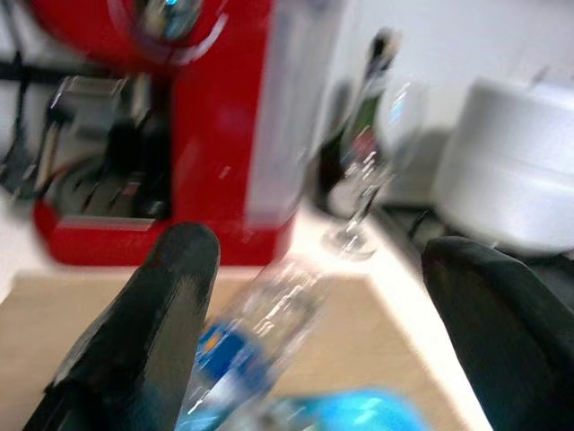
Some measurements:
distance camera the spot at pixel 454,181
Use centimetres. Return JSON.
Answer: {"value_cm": 44.1}
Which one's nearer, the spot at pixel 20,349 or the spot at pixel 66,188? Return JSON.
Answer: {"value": "spot at pixel 20,349"}
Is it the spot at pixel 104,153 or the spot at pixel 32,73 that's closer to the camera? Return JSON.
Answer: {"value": "spot at pixel 32,73"}
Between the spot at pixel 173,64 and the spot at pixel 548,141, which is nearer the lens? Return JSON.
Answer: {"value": "spot at pixel 173,64"}
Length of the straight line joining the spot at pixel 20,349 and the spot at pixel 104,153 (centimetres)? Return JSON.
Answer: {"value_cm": 24.8}
